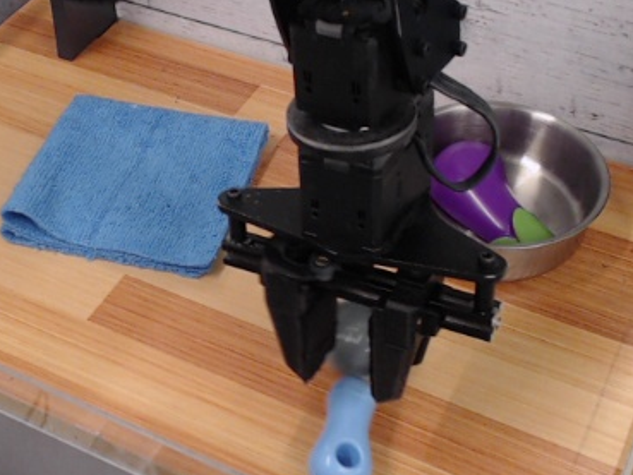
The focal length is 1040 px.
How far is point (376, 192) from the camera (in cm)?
32.1
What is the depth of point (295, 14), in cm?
30.1
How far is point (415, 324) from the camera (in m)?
0.341
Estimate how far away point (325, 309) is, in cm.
38.6
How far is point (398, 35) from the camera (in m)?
0.287
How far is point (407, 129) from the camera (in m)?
0.312
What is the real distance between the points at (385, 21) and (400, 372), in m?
0.125
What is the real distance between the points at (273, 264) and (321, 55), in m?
0.086
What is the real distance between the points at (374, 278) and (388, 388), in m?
0.040
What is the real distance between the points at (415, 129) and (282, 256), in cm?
6.5
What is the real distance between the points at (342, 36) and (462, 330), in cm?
10.9
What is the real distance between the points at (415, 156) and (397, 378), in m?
0.077
